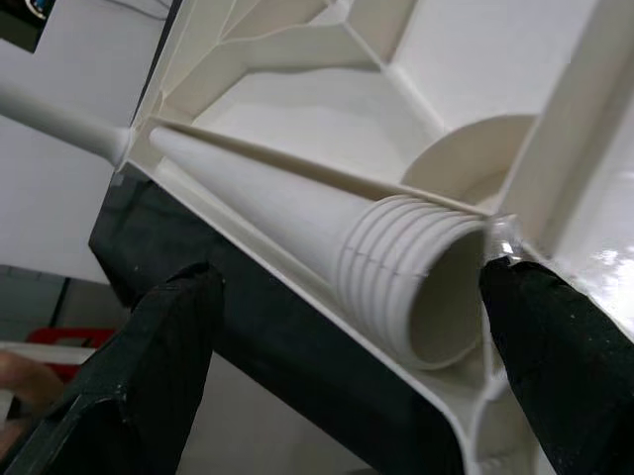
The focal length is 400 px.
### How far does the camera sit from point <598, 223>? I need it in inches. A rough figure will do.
Roughly 4 inches.

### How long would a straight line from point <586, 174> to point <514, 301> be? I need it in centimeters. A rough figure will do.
Roughly 6 centimeters.

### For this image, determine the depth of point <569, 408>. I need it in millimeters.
Roughly 67 millimeters.

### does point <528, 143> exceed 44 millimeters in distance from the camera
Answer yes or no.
Yes.

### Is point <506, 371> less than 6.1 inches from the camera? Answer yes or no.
Yes.

